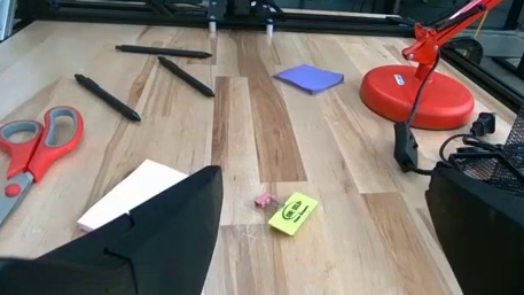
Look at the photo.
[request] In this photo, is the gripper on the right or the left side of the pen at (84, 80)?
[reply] right
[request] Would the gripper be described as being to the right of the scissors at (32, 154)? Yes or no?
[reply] yes
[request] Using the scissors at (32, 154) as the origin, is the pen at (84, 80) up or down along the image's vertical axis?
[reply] up
